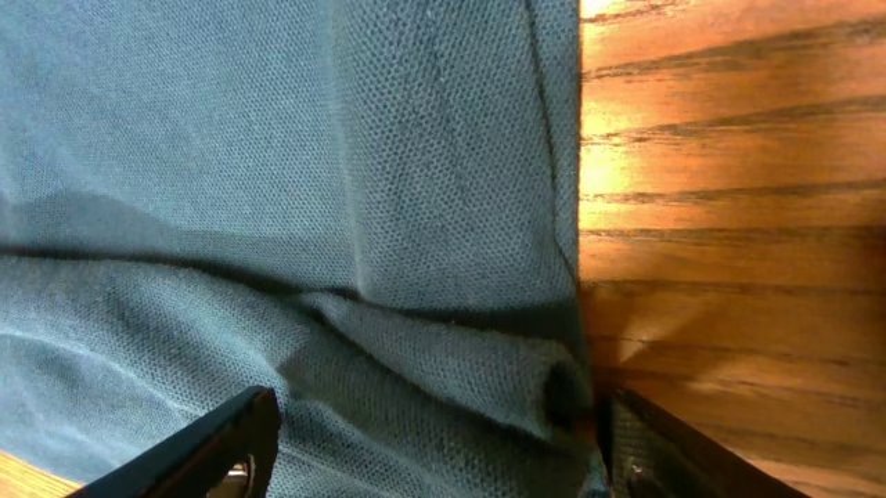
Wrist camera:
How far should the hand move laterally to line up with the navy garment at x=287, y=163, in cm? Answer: Left: 3.6 centimetres
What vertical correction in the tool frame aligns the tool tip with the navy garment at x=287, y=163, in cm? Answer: Up: 4.5 centimetres
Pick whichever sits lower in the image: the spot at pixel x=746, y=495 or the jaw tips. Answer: The spot at pixel x=746, y=495
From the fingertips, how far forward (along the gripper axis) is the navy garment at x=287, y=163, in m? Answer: 0.033 metres
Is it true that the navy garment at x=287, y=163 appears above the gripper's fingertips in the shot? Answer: Yes
